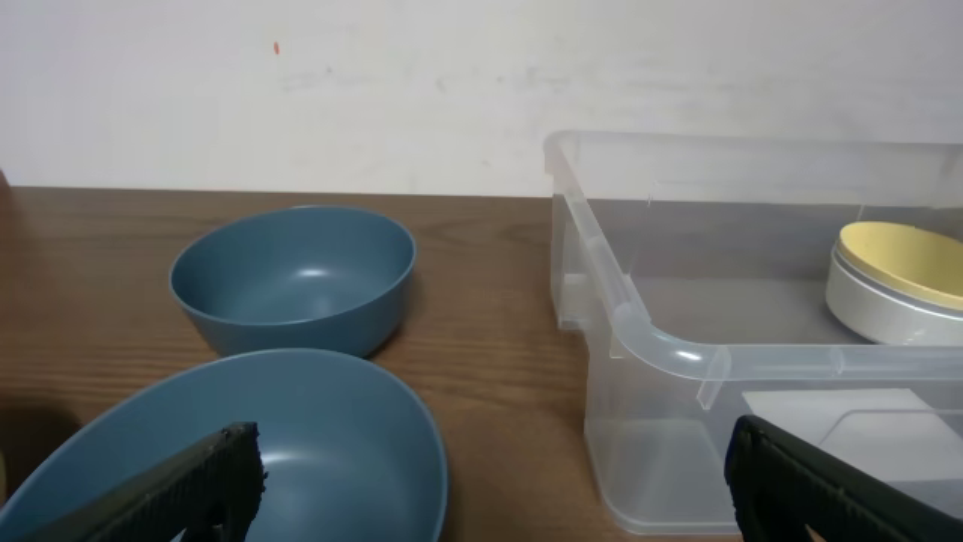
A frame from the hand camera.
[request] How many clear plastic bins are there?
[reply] There is one clear plastic bin.
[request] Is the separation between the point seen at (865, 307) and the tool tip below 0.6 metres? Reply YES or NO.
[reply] YES
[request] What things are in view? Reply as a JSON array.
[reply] ["blue bowl", "blue bowl", "clear plastic bin", "round white and yellow object", "wooden table", "white wall", "black gripper fingers"]
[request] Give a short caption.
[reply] Tableware and storage on a wooden surface
